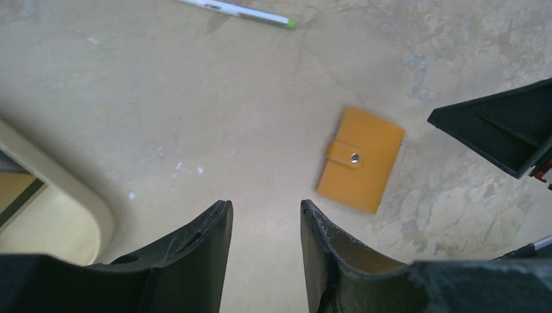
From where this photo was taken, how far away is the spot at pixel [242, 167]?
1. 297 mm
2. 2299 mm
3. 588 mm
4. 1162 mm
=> 1
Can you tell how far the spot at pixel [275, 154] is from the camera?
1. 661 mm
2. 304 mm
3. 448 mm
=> 2
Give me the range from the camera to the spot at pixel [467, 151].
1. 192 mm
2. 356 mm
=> 2
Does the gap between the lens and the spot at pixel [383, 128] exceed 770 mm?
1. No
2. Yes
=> 1
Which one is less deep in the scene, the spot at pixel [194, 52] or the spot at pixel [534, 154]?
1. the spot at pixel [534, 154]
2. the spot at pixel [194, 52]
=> 1
